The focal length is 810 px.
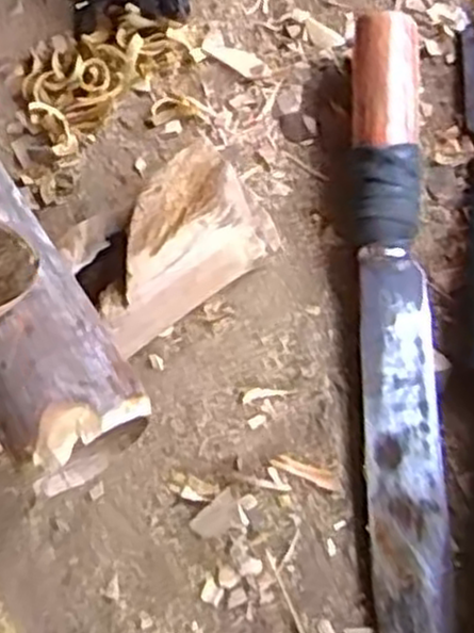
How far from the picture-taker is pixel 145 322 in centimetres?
41.1

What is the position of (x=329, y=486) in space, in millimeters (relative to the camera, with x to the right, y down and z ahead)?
(46, 83, 415)

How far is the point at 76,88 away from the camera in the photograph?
1.526ft

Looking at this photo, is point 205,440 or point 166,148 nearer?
point 205,440

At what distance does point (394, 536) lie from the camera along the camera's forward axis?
1.327 feet

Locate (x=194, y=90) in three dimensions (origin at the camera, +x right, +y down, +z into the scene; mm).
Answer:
(-25, -135, 472)

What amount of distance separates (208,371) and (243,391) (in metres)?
0.021

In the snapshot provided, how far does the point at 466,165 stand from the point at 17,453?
0.281 metres

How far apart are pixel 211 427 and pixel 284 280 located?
0.284 feet

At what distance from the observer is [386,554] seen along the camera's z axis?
0.402 metres

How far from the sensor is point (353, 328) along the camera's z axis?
0.432m

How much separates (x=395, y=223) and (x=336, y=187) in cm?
4.9

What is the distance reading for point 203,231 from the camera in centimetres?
40.6

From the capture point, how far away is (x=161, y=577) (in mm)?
413

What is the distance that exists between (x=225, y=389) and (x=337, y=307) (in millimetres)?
74

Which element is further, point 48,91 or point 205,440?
point 48,91

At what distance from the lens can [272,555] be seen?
0.410m

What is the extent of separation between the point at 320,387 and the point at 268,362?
29 mm

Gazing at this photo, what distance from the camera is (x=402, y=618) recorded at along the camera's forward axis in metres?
0.398

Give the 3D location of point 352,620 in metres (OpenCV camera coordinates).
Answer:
(0.055, 0.142, 0.404)

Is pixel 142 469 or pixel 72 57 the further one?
pixel 72 57
